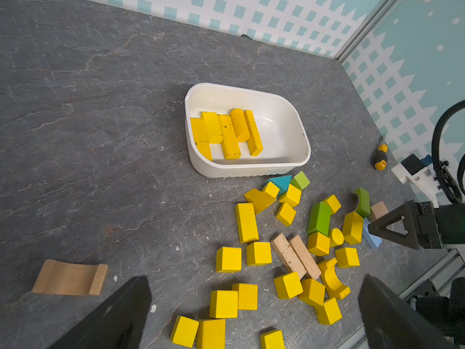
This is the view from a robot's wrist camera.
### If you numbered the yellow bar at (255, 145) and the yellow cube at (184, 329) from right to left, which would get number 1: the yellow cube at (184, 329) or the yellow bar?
the yellow bar

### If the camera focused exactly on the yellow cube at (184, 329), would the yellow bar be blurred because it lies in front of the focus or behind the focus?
behind the focus

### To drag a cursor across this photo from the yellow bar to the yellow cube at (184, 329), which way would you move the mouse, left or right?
left

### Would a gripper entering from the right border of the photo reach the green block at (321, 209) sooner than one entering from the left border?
yes

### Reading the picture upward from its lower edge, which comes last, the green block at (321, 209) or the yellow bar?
the yellow bar

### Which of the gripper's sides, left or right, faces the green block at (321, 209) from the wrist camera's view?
right

